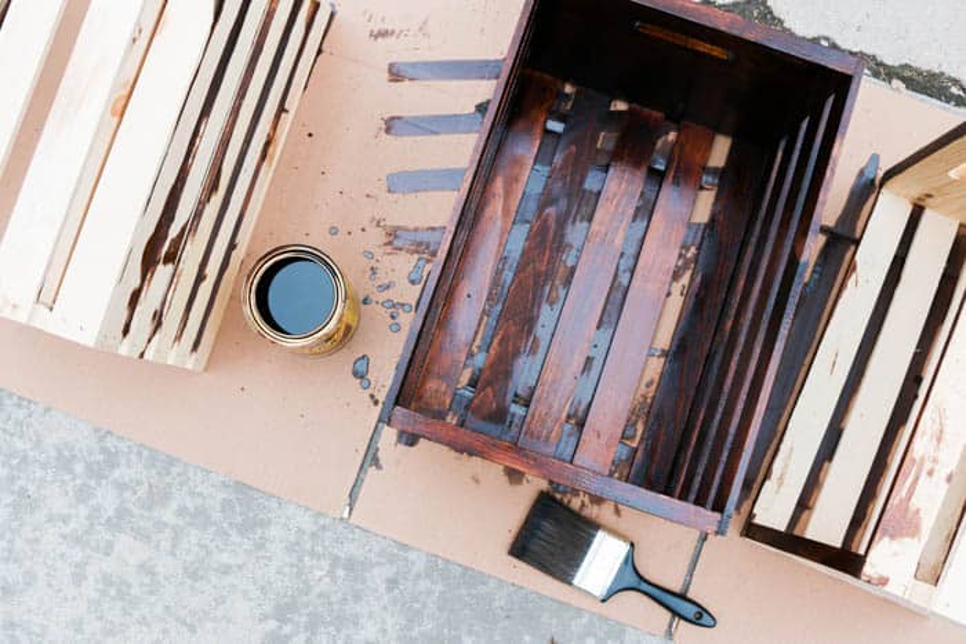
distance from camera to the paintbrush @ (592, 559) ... 117.7 centimeters.
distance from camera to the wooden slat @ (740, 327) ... 103.6 centimeters.
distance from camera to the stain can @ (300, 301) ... 113.6 centimeters.
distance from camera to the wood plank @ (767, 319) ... 98.7 centimeters.
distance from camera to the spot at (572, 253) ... 115.9 centimeters.
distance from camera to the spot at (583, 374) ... 114.5 centimeters.
